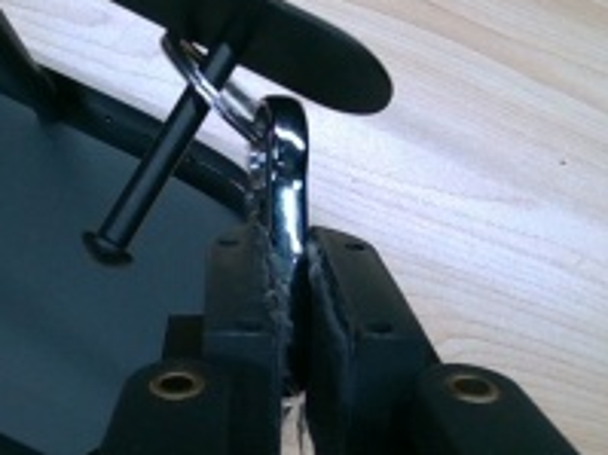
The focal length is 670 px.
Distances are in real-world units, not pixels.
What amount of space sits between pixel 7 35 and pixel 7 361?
136mm

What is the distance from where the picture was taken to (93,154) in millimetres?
287

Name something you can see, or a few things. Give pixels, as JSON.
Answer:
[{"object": "peg", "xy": [157, 169]}, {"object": "silver keyring clip", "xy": [279, 175]}]

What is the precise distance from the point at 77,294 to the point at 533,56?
0.23 m

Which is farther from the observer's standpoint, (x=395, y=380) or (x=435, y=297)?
(x=435, y=297)

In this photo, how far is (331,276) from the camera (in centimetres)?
9.6

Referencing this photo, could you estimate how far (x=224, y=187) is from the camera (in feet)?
0.95

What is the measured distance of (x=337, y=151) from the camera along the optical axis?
303mm

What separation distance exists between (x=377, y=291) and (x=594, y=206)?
0.25m

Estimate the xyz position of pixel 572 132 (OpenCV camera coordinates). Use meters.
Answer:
(0.120, -0.042, 0.317)

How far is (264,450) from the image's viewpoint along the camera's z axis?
0.270 ft

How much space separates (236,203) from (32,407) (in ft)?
0.41

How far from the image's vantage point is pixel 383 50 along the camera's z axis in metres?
0.31

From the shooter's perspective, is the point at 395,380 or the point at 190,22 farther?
the point at 190,22

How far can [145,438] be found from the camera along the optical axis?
0.06 meters

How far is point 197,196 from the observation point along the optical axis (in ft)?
0.95

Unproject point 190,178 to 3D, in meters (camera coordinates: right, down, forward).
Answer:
(-0.050, -0.021, 0.289)

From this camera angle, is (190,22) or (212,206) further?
(212,206)
